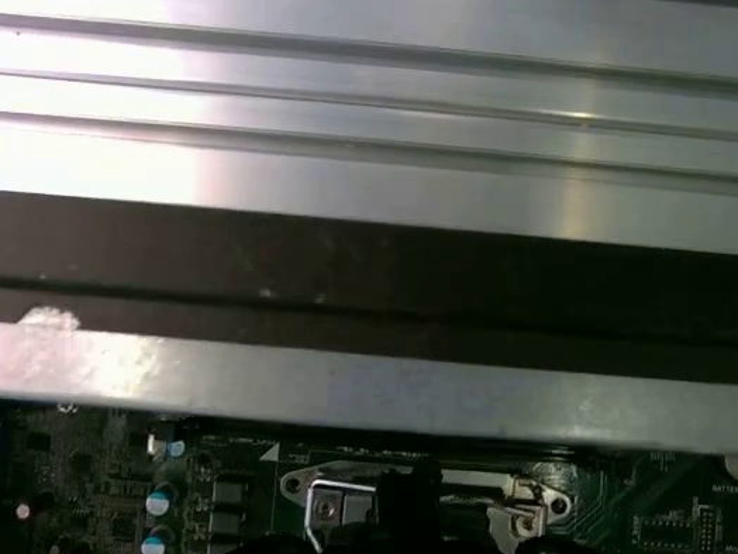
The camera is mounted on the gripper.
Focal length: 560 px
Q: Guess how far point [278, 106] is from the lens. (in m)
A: The camera is 0.222 m from point [278, 106].
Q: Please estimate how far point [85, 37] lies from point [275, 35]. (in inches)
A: About 3.0 in, straight-line.
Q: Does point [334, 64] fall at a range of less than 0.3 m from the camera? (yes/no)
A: yes
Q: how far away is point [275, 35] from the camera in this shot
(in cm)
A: 21.7 cm or so.
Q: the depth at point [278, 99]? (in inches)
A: 8.7 in, roughly.
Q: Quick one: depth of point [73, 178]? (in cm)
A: Estimated at 22.2 cm.
